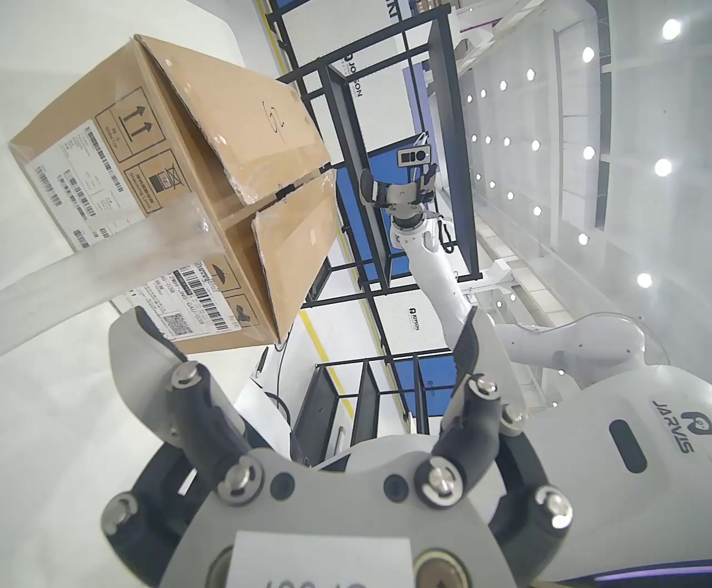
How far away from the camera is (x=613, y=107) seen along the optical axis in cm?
313.0

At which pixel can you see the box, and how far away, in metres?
(183, 167), 0.175 metres

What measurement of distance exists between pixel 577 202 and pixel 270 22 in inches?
198.83

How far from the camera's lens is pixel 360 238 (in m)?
3.359

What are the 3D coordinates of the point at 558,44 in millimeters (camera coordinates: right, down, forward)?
(3213, -3740, 3476)

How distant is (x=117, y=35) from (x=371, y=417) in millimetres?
1829

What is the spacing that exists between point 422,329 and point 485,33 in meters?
4.689

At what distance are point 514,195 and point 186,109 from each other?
6.385 meters

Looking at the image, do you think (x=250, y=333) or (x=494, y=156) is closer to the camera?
(x=250, y=333)

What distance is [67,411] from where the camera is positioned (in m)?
0.209

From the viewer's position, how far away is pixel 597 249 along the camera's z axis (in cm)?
417.2

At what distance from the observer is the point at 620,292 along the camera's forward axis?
3967 millimetres

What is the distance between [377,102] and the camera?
2525 mm

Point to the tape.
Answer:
(100, 268)

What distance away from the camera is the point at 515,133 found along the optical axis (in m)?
4.794

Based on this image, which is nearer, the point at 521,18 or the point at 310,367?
the point at 310,367

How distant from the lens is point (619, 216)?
372.0 cm

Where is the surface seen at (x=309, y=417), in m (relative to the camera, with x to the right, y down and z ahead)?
(-0.194, 0.746, 1.670)

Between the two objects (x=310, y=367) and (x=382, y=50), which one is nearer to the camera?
(x=310, y=367)
